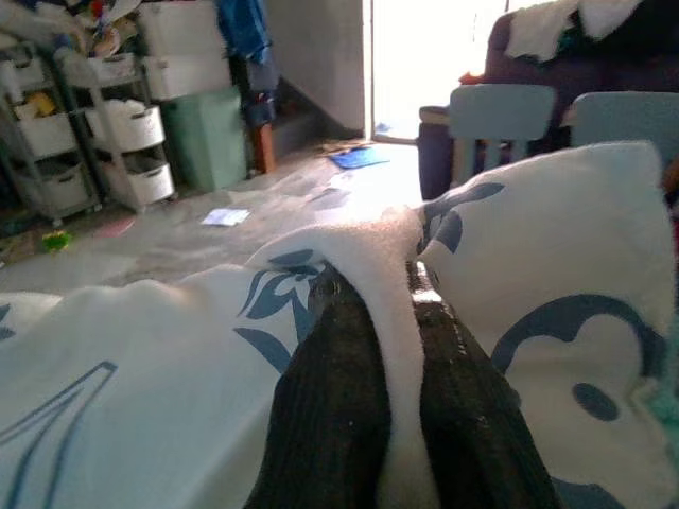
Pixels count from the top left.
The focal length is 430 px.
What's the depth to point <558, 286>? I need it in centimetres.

10.1 centimetres

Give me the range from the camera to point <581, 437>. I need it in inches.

3.3 inches

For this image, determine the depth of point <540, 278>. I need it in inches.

4.0 inches

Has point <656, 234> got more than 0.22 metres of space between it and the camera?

no

